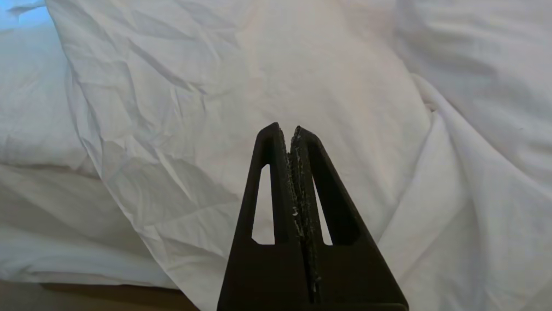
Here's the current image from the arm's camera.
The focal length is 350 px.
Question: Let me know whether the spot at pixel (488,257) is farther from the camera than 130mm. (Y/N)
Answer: Y.

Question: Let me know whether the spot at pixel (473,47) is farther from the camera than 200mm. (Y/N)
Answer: Y.

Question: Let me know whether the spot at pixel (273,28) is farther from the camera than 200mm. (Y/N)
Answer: Y.

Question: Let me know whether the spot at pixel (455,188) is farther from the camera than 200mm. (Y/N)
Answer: Y.

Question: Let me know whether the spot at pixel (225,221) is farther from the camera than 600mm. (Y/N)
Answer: N.

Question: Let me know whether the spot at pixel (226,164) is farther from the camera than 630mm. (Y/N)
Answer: N.

